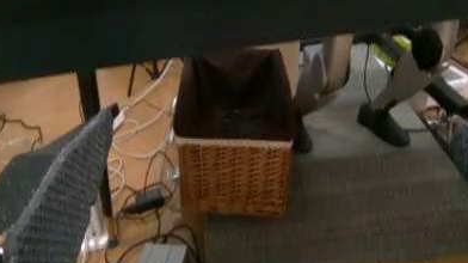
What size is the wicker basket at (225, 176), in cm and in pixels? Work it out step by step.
Real size ≈ 29.5 cm
Edge pixels: (181, 174), (289, 180)
Apparent size = sqrt((289 - 181)^2 + (180 - 174)^2) = 108 px
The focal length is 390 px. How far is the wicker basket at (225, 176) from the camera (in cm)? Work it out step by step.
Depth = focal length * real size / apparent size = 390 * 29.5 / 108 = 106.5 cm
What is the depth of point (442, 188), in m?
1.125
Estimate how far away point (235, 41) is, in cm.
21.1
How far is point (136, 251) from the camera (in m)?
1.208
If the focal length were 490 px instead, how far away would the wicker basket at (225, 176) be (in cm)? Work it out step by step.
Depth = focal length * real size / apparent size = 490 * 29.5 / 108 = 133.8 cm
